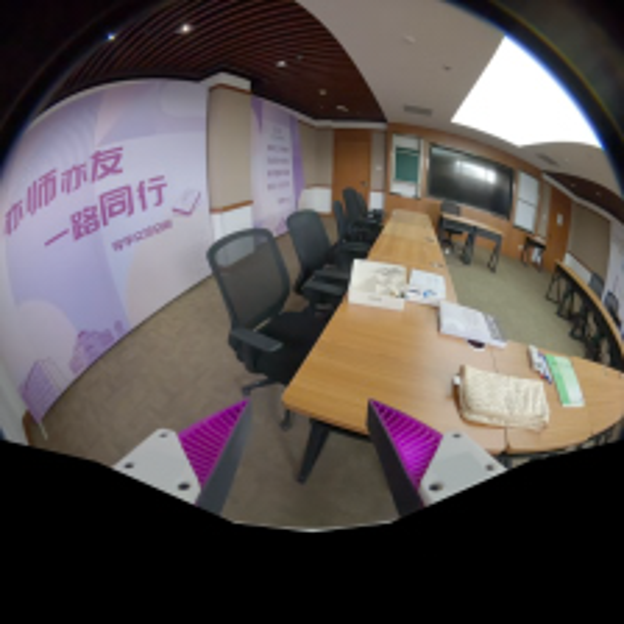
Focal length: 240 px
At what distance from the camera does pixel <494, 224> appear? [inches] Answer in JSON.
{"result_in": 172.6}
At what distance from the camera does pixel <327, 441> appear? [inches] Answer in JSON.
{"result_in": 47.2}
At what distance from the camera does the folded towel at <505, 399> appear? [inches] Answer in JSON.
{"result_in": 18.5}
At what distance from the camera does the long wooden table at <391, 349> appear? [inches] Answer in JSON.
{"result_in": 27.6}
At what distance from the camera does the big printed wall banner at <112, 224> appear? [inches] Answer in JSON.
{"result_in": 55.3}
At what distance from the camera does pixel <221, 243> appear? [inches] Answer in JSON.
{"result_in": 40.8}
